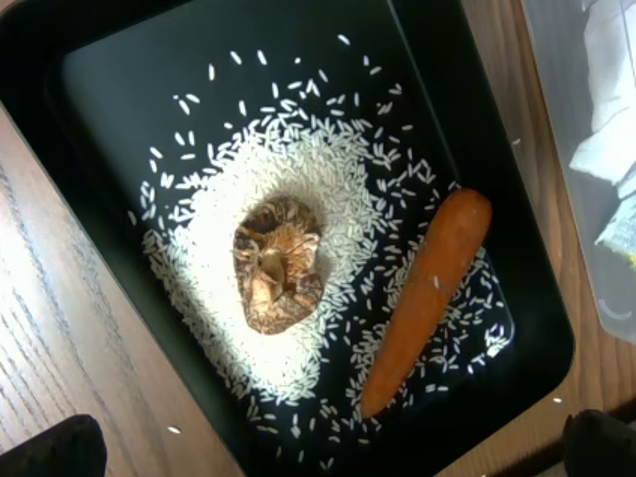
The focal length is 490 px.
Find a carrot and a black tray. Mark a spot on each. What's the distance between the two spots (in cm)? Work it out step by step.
Carrot: at (423, 301), depth ≈ 25.5 cm
Black tray: at (33, 56), depth ≈ 19.4 cm
Gap across the image ≈ 19.5 cm
Depth gap = 25.5 - 19.4 = 6.1 cm
Distance = sqrt(gap across the image^2 + depth gap^2) = sqrt(19.5^2 + 6.1^2) = 20.4 cm
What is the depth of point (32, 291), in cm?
22.0
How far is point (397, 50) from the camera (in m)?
0.251
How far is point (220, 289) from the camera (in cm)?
24.2
